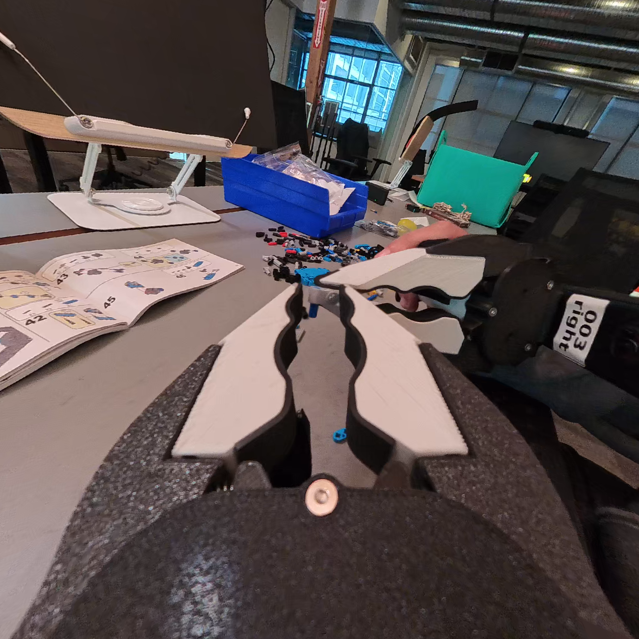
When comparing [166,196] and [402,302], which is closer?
[402,302]

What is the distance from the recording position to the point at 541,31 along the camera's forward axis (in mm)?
3961

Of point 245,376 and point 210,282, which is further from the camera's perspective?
point 210,282

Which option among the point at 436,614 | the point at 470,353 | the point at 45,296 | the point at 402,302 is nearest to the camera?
the point at 436,614

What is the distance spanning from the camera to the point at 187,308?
1.016ft

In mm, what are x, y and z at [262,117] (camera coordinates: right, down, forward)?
(-104, -376, 519)

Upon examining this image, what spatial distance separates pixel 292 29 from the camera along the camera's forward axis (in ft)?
15.209

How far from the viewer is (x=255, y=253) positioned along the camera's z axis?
469 mm

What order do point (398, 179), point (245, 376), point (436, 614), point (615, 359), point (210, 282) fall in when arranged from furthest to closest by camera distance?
point (398, 179) > point (210, 282) > point (615, 359) > point (245, 376) > point (436, 614)

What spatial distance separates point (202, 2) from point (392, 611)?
650mm

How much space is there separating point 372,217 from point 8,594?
0.941m

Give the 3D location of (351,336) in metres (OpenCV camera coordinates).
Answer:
(0.012, 0.006, 0.104)

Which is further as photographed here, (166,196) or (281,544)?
(166,196)

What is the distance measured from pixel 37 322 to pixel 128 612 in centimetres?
27.3

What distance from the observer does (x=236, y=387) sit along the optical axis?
0.079 m

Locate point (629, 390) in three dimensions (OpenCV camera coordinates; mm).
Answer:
(146, 33, 131)

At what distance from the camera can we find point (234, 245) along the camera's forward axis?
1.552ft

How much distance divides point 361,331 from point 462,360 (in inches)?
4.76

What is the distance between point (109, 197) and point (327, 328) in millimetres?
471

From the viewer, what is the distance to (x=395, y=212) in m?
1.064

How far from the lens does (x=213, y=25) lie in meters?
0.424

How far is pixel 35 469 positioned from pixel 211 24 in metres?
0.589

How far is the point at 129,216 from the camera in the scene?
0.465 m
